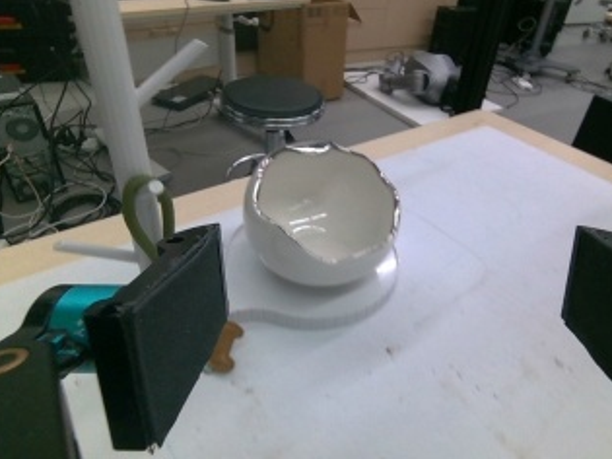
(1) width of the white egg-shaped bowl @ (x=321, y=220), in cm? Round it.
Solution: Around 13 cm.
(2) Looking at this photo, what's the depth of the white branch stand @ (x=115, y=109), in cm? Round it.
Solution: Around 22 cm.
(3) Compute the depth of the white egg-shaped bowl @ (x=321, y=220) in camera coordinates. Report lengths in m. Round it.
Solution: Around 0.41 m.
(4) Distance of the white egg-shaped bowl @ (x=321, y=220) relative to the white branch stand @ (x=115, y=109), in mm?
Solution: Around 216 mm.
